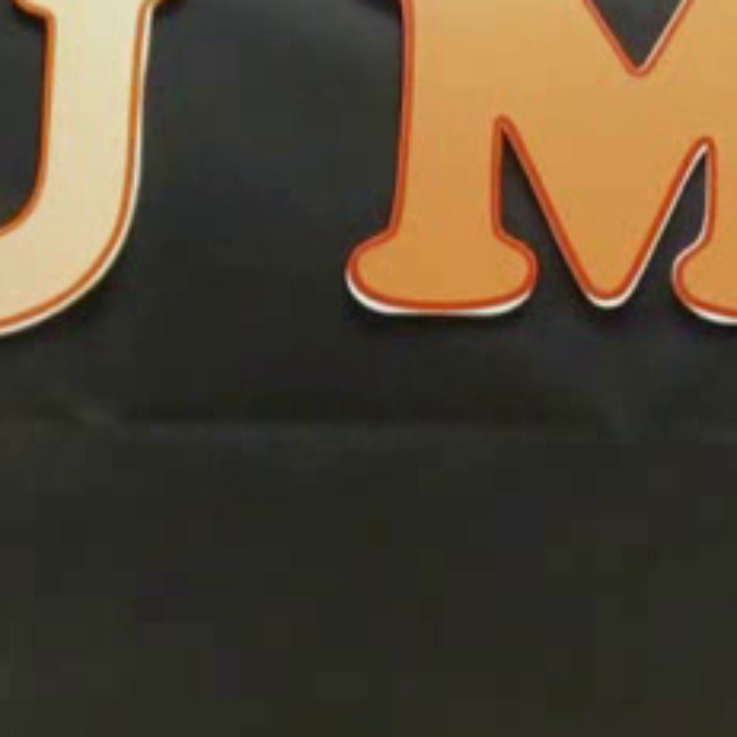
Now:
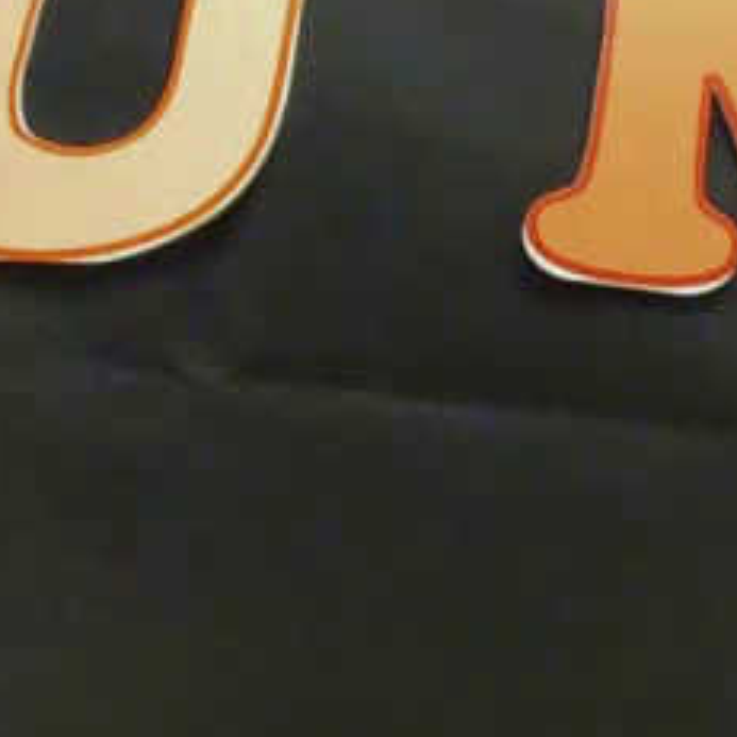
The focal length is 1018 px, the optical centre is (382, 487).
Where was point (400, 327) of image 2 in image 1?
[253, 367]
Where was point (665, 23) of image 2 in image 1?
[457, 72]
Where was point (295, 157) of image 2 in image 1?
[152, 227]
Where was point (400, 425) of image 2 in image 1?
[263, 449]
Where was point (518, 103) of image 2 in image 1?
[339, 157]
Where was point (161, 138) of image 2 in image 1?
[39, 221]
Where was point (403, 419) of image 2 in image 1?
[265, 443]
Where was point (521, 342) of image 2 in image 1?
[360, 368]
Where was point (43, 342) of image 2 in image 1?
out of view
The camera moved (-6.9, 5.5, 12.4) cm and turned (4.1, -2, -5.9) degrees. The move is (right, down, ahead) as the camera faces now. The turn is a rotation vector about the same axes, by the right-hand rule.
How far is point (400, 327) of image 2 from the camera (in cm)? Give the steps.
In image 1: (253, 367)
Lens distortion: too large to triangulate
Depth by eye ~ 60.3 cm
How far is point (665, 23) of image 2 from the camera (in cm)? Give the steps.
In image 1: (457, 72)
Lens distortion: too large to triangulate
Depth by eye ~ 58.4 cm
